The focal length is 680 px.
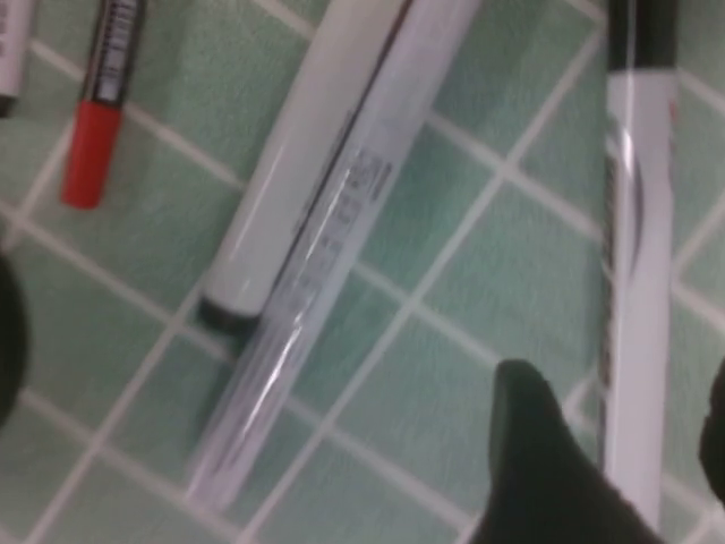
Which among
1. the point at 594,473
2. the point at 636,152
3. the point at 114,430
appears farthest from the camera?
the point at 114,430

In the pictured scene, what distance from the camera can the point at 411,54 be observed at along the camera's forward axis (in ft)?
0.54

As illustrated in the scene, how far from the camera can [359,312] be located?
0.612 ft

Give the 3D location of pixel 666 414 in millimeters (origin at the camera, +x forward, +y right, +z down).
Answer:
(184, 83, 36)

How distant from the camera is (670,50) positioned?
0.16m

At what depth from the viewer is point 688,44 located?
0.17m

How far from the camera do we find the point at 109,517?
0.20 meters

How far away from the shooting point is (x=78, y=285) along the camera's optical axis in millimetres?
191

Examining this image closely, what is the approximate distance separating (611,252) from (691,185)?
0.03 metres

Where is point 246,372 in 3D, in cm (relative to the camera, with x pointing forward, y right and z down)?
(17.9, -2.8, 2.4)

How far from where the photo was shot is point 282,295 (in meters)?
0.17

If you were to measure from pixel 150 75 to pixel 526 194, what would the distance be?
0.10 m

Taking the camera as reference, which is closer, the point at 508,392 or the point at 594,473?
the point at 594,473

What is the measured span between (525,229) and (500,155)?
0.067 ft

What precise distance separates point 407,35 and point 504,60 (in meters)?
0.03

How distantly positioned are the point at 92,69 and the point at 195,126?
0.092 ft

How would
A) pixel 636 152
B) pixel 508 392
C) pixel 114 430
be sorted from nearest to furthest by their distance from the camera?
pixel 508 392 → pixel 636 152 → pixel 114 430

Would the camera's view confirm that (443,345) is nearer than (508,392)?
No

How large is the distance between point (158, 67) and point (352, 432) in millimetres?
112

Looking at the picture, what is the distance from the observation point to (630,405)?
0.573ft

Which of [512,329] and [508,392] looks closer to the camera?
[508,392]

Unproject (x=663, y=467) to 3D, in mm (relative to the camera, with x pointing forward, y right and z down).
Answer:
(185, 83, 50)

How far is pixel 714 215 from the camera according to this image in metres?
0.18
